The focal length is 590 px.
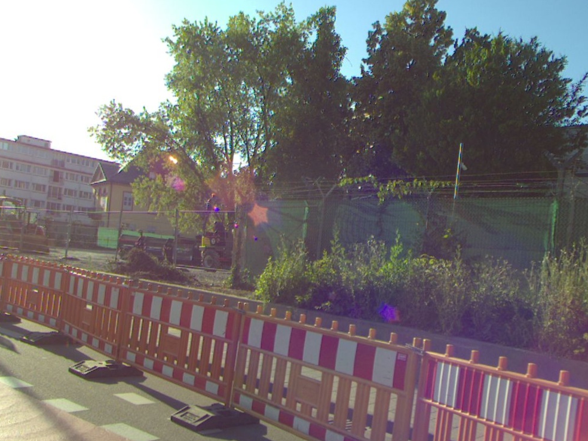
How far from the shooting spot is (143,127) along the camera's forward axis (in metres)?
44.0

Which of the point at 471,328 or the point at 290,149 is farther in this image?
the point at 290,149

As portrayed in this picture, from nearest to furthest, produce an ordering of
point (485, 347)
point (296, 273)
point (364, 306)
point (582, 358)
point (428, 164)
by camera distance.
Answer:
1. point (582, 358)
2. point (485, 347)
3. point (364, 306)
4. point (296, 273)
5. point (428, 164)

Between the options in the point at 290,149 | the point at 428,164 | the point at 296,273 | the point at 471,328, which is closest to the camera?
the point at 471,328

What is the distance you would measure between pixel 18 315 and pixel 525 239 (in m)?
8.49

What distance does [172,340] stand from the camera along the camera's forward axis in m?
9.66

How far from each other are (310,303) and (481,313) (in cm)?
286

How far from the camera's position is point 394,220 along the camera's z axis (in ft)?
37.1

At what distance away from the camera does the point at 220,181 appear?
50.8 metres

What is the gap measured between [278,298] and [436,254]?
2.93 m

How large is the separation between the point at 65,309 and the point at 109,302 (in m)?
1.69

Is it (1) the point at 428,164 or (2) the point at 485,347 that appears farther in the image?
(1) the point at 428,164

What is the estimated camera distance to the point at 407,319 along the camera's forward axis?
873 cm

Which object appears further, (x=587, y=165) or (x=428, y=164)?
(x=428, y=164)

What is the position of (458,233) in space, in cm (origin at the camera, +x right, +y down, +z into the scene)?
(289, 23, 1039)

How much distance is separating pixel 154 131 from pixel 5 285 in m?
35.4

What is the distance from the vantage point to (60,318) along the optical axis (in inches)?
350

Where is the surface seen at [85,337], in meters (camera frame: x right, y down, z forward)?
(-2.86, 1.55, 8.00)

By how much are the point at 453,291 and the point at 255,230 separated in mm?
6467

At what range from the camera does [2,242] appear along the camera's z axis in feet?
98.6

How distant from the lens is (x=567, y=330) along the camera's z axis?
6771 millimetres

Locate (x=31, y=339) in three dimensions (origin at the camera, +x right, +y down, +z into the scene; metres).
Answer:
(-3.82, 1.66, 8.50)

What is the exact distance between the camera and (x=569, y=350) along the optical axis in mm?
6797
